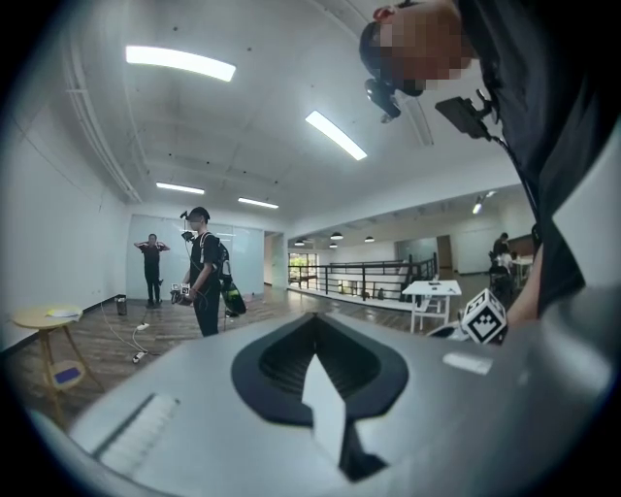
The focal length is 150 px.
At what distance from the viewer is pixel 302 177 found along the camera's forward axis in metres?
3.996

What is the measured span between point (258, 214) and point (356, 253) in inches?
140.15

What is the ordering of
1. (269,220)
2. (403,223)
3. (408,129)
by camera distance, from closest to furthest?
(408,129) → (403,223) → (269,220)

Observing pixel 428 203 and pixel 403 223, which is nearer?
pixel 428 203

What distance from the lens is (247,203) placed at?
14.955 ft

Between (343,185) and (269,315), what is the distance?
3579 millimetres

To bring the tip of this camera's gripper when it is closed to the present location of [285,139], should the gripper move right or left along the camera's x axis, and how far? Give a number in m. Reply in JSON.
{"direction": "left", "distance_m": 0.557}

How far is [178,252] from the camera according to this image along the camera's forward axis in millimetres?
3112

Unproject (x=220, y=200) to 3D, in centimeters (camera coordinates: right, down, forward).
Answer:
(-282.4, -140.7, 398.9)

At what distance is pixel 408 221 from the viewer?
13.161ft

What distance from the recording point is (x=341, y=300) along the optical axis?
3672mm

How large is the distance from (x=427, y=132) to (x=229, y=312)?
5034 millimetres

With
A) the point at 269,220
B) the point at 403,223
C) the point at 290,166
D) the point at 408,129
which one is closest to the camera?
the point at 408,129

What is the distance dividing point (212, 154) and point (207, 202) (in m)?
1.553

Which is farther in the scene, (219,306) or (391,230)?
(391,230)

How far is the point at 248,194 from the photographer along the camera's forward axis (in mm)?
4464

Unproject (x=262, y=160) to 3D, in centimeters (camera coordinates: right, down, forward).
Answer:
(-121.7, -207.4, 317.2)

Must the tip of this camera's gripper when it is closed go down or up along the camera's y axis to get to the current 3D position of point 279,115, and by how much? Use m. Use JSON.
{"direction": "up", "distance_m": 2.301}

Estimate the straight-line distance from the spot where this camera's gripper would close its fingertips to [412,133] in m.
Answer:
3.587

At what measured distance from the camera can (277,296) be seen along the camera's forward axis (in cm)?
415.3

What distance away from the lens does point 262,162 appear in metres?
3.241

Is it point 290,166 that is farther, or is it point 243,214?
point 243,214

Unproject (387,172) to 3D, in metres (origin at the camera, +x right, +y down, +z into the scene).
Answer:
(1.651, -1.634, 2.850)

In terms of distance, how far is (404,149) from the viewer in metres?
2.536

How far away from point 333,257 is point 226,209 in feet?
12.689

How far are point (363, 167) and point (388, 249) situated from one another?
2419mm

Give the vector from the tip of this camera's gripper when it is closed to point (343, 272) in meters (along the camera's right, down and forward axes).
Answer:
(0.902, 0.709, 4.092)
